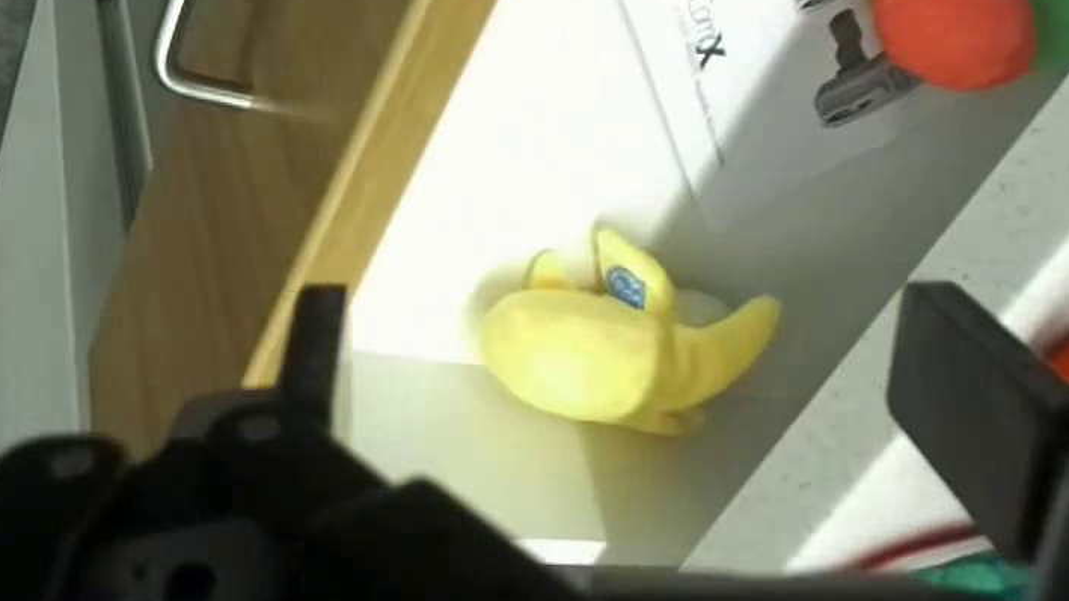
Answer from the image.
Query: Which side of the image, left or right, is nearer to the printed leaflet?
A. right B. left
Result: A
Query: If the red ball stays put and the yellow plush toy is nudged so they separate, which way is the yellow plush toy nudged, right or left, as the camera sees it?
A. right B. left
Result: B
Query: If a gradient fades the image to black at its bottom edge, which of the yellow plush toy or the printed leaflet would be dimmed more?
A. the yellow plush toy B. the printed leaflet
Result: A
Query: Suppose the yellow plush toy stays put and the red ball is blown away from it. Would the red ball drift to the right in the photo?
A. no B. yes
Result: B
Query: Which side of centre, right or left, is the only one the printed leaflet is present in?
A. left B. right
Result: B
